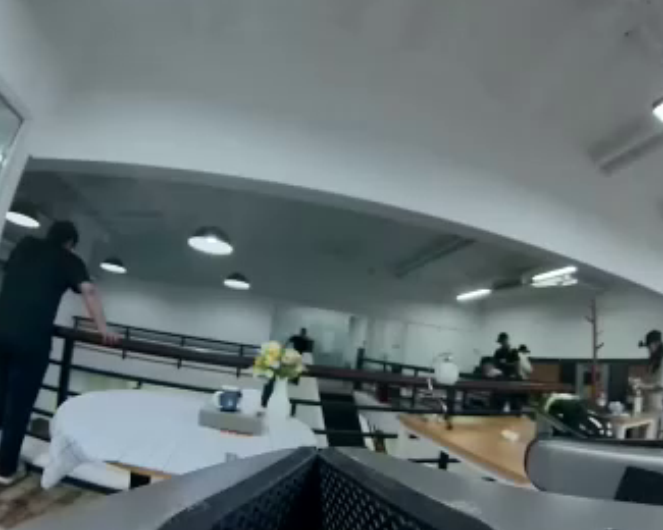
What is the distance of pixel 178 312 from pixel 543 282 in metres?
6.975

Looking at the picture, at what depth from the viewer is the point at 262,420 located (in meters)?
1.028

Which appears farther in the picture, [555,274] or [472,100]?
[555,274]

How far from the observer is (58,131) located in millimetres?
1738

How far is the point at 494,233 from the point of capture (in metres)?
2.288

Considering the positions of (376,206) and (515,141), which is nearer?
(376,206)

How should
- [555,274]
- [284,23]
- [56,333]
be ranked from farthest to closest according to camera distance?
[555,274] > [284,23] > [56,333]

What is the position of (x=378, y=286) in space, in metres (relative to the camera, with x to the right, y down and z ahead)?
(0.972, 0.435, 6.329)

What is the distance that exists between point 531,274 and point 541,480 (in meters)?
6.425

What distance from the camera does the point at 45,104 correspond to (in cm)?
161.9

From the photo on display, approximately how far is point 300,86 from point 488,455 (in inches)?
99.98

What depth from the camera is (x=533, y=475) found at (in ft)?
0.410

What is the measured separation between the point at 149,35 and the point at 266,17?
3.142ft

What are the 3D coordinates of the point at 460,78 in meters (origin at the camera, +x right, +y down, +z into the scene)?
(1.146, -1.670, 2.486)

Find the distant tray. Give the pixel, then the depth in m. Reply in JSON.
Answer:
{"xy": [229, 418], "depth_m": 0.981}

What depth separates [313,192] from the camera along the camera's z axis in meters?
2.083

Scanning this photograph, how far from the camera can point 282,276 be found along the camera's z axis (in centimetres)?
606.3

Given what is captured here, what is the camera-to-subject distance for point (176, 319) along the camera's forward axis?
5589 mm
